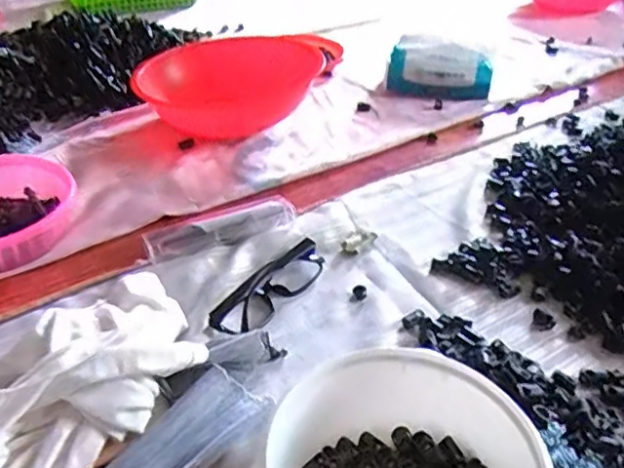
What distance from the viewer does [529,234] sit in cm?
61.2

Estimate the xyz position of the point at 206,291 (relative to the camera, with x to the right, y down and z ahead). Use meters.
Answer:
(-0.098, 0.053, 0.559)

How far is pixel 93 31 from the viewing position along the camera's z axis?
1027mm

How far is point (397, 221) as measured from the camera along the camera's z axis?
0.656m

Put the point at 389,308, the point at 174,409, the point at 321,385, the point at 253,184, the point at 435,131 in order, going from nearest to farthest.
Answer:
the point at 321,385, the point at 174,409, the point at 389,308, the point at 253,184, the point at 435,131

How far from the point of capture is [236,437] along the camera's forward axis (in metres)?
0.428

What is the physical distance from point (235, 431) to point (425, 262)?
0.858 ft

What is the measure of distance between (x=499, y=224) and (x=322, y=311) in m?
0.227

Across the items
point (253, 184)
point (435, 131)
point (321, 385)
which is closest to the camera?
point (321, 385)

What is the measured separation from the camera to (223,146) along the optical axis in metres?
0.807

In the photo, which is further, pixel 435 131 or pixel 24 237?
pixel 435 131

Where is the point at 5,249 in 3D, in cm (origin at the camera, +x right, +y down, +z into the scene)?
(-29.3, 1.4, 57.6)

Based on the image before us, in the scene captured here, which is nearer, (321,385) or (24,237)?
(321,385)

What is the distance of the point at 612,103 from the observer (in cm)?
91.3

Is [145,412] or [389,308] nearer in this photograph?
[145,412]

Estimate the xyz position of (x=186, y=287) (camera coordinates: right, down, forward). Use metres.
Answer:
(-0.118, 0.050, 0.567)

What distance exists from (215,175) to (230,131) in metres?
0.224

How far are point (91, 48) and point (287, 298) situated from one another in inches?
27.44

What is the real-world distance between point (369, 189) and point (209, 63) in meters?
0.350

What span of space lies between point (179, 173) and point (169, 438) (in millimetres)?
411

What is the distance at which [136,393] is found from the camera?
16.66 inches

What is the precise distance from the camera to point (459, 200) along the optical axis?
0.684 meters

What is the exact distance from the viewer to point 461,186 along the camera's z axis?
70.9 cm
